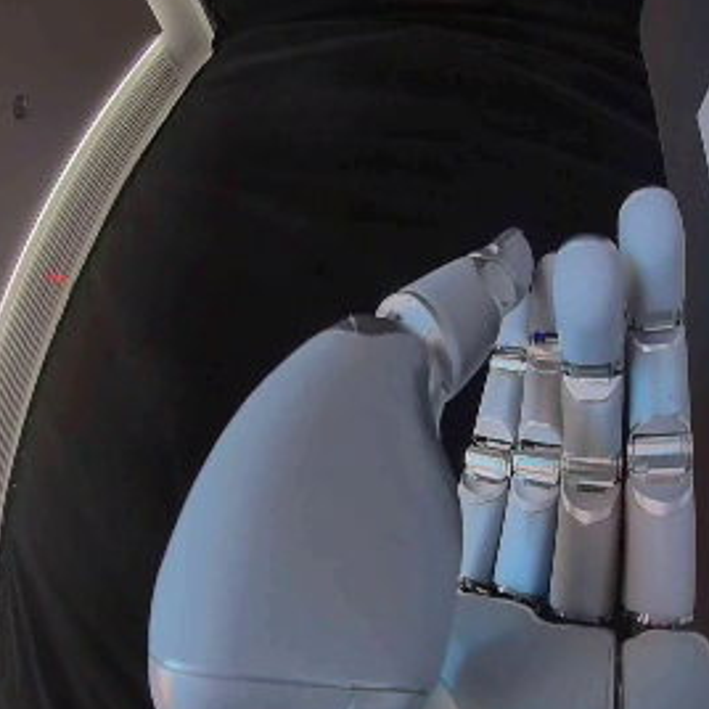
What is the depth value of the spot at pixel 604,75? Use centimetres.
73.2
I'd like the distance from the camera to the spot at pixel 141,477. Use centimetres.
77.7
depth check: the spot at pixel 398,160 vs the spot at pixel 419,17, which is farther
spot at pixel 419,17
